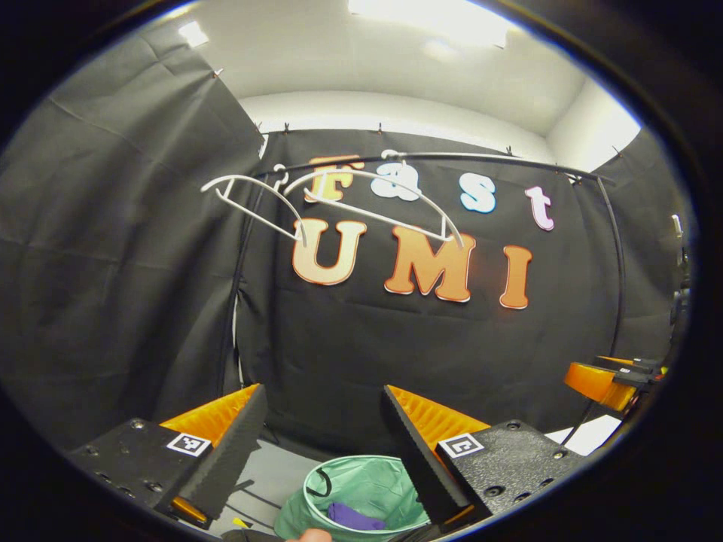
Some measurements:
[request] Could you estimate how far pixel <190, 333> is from the camera? Roughly is fine. Tell me briefly.
[reply] 739 mm or so.
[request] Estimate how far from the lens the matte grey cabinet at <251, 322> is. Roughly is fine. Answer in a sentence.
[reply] I can't answer that: there isn't a matte grey cabinet in the photo.
[request] Point to the black rail, then give the depth in mm.
[reply] <449, 157>, 438 mm
